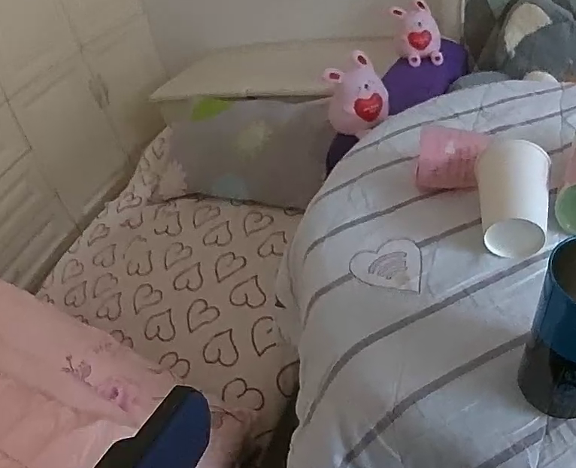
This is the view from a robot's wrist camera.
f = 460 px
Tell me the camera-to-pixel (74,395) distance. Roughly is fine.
Its depth is about 669 mm.
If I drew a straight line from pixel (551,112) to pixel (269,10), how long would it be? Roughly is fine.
That's roughly 1400 mm.
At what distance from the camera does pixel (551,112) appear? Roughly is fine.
Approximately 513 mm.
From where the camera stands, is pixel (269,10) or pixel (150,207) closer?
pixel (150,207)
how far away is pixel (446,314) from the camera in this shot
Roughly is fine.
Close to 340 mm.
